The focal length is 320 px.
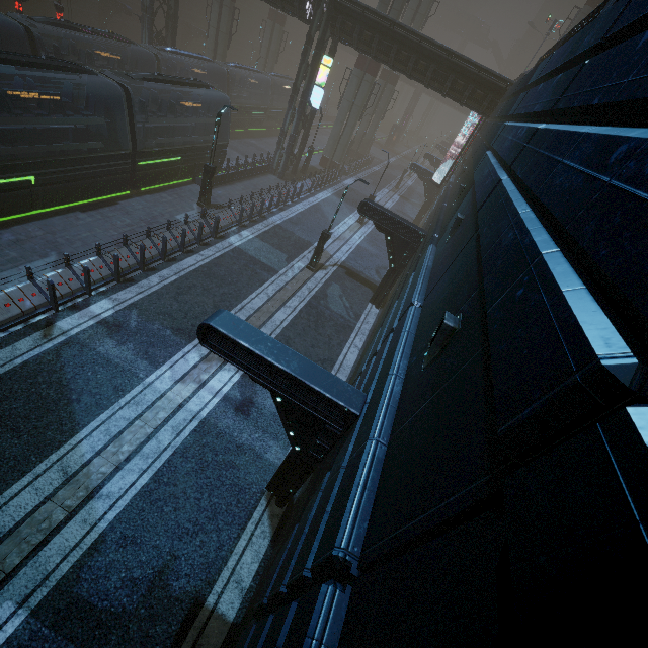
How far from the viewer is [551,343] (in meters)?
1.92

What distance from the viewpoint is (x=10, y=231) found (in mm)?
12492

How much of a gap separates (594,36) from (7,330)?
1544 centimetres

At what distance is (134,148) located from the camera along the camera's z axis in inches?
645

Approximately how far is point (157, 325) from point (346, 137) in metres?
29.5

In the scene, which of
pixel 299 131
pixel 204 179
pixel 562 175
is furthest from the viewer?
pixel 299 131

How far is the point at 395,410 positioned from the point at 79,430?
8459 millimetres

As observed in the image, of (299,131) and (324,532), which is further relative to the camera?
(299,131)

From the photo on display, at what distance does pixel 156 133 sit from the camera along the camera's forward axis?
19078 mm

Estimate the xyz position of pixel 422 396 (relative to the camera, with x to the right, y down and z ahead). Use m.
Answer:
(1.27, 0.93, 4.18)

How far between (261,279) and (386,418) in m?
12.7

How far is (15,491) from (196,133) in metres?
23.7

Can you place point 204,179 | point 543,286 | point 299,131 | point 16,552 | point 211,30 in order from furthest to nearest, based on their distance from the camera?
1. point 211,30
2. point 299,131
3. point 204,179
4. point 16,552
5. point 543,286

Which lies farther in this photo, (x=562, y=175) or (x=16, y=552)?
(x=16, y=552)

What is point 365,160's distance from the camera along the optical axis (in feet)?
133

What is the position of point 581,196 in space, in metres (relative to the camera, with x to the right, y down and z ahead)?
(2.07, -1.02, 2.60)

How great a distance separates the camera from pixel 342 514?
3.80m

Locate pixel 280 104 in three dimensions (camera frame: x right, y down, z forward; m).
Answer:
(-5.25, -26.72, 39.50)

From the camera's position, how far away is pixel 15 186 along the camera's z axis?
41.0ft

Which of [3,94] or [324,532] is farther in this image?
[3,94]

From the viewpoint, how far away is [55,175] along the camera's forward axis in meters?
13.6

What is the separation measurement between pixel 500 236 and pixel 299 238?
59.6 ft

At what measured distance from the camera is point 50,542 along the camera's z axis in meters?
6.90
